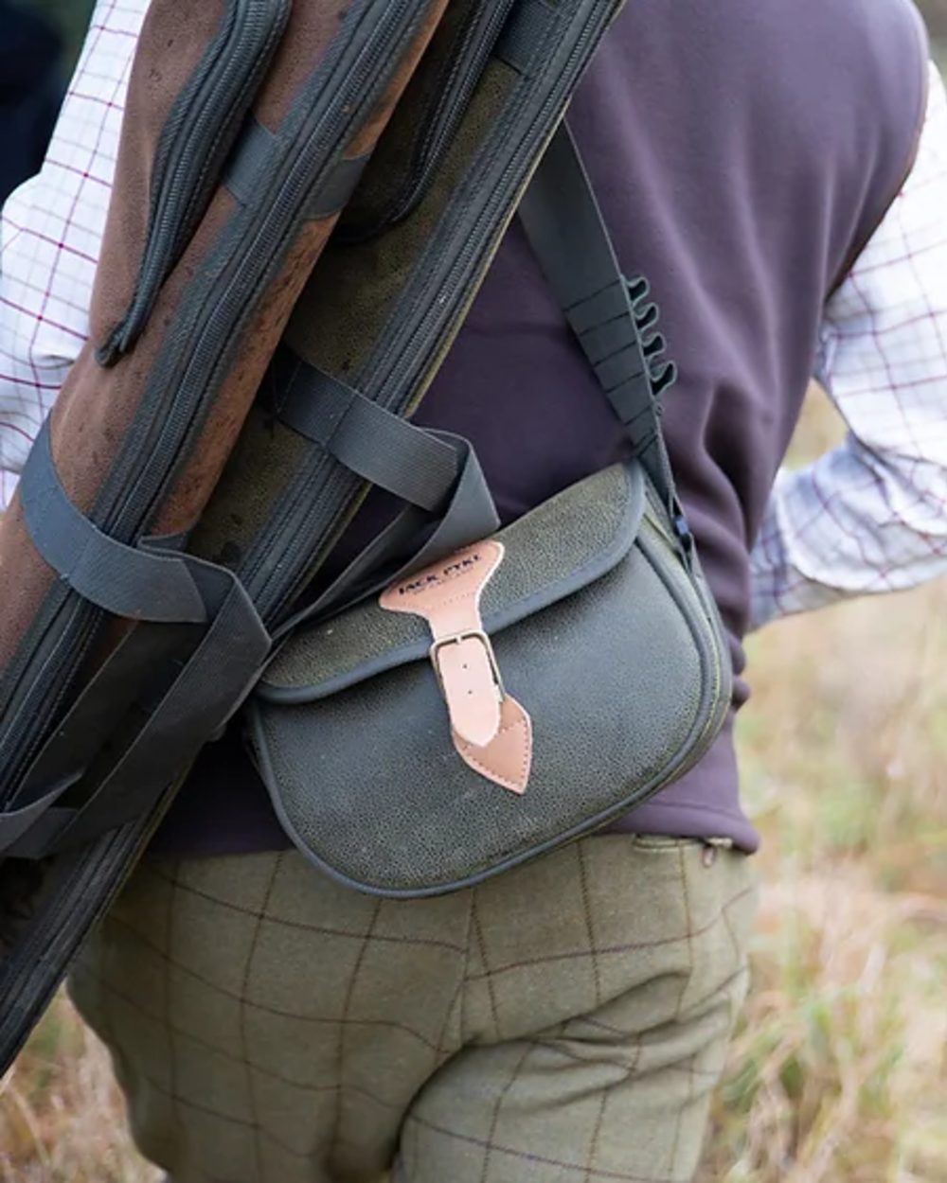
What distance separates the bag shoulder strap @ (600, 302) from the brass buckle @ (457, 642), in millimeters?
~218 millimeters
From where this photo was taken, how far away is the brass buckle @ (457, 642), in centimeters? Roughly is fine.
~147 centimeters
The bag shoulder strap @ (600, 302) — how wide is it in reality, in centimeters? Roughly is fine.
~5 centimeters
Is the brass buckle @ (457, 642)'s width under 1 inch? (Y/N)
N
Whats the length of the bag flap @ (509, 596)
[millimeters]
~253 millimeters
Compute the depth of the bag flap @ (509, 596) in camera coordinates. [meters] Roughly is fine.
~1.49 meters
